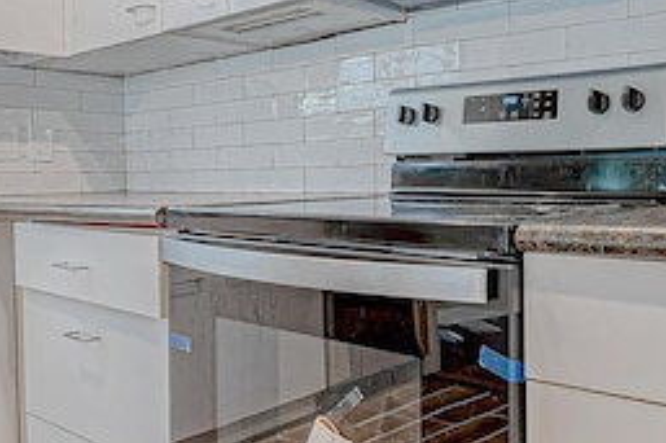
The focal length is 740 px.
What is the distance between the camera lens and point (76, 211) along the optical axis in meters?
1.82

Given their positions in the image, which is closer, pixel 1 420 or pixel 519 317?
pixel 519 317

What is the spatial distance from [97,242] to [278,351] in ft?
2.06

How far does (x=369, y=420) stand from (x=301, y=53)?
1.27m

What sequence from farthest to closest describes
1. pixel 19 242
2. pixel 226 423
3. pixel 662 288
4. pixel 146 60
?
pixel 146 60 > pixel 19 242 > pixel 226 423 > pixel 662 288

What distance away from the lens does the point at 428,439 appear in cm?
108

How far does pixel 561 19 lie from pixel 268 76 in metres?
1.02

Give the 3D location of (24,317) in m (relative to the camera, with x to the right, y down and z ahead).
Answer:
(-0.74, 0.22, 2.20)

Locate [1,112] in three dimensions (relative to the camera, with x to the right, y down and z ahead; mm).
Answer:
(-1035, -377, 2764)

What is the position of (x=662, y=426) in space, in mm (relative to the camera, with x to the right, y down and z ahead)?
(379, 239, 829)

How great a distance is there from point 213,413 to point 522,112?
826 mm

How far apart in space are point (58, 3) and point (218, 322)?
1.48m

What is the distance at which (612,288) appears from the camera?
0.86 m

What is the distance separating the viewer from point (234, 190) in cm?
245

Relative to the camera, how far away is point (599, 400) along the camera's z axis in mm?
890

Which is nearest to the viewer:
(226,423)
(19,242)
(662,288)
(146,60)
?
(662,288)

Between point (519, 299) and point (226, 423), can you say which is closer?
point (519, 299)

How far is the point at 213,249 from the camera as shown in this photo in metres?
1.42

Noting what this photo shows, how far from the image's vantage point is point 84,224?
1.84m

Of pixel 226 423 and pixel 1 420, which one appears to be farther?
pixel 1 420

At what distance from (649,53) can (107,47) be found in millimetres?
1613

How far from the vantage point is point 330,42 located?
2.09m

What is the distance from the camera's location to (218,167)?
2.53 meters
